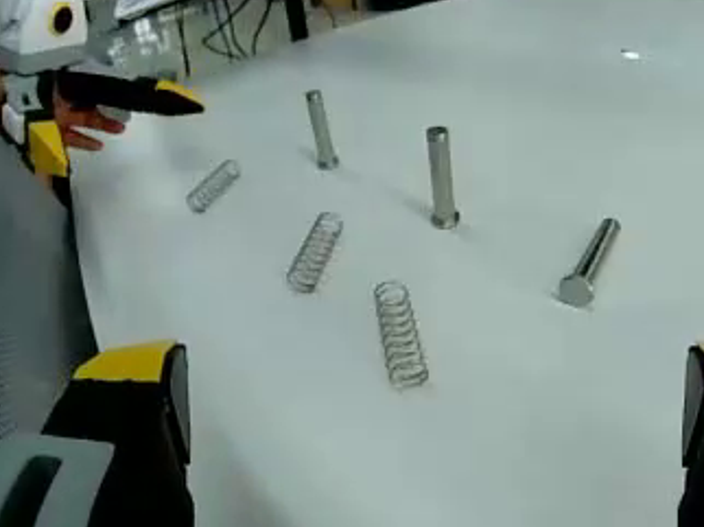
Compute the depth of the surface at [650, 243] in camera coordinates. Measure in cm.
20.7cm
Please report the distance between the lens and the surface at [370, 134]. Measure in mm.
374mm
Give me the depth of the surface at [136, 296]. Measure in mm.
262mm
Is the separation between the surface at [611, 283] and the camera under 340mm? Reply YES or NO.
YES
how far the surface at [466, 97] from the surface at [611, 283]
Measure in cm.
26.7cm
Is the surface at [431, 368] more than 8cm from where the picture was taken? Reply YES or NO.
YES
